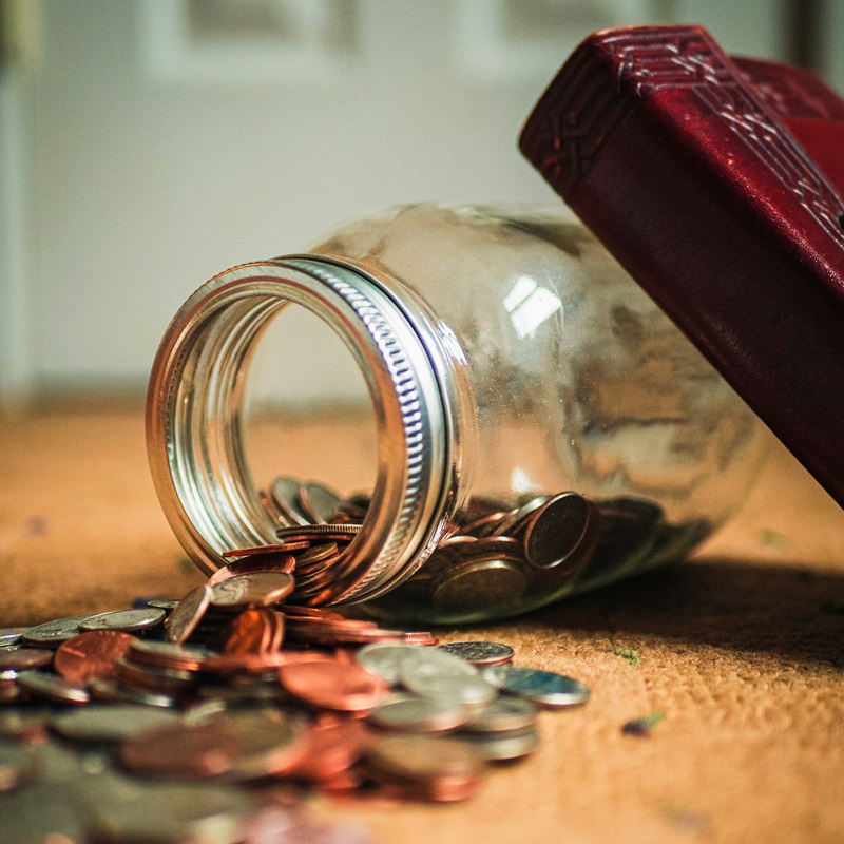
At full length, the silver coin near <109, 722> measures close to 2.3 cm.
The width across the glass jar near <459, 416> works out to 9.1 cm.
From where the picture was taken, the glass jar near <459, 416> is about 32.1 cm away.
